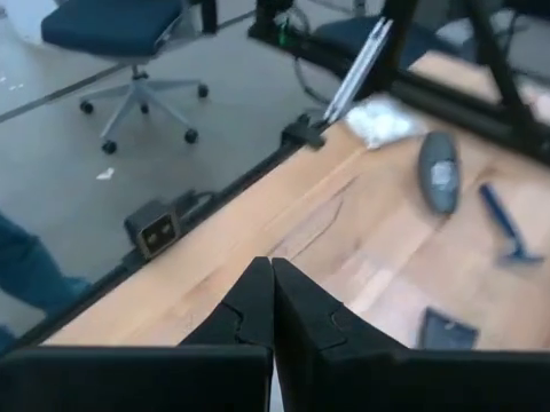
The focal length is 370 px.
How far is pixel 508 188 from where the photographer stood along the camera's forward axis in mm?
486

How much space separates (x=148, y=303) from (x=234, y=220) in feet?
0.441

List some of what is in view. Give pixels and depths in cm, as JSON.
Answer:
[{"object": "office chair", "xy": [123, 34], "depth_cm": 136.6}]

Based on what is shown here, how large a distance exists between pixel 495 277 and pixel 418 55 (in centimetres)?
44.9

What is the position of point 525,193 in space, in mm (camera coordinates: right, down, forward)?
(304, -15, 481)

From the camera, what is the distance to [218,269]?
15.25 inches

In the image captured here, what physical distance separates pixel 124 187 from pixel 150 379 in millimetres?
1657

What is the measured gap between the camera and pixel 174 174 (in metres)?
1.617

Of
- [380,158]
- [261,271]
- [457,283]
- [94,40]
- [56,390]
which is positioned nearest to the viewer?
[56,390]

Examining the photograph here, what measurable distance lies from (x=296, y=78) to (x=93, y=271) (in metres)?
1.527

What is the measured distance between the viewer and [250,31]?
2.367 feet

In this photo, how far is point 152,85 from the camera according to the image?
1878 millimetres

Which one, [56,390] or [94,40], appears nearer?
[56,390]

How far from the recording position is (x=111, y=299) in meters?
0.357

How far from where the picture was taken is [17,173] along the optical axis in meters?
1.581

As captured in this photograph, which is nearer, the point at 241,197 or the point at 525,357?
the point at 525,357

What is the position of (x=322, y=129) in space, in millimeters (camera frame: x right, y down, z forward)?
(67, -110, 546)

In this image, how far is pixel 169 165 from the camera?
5.430ft
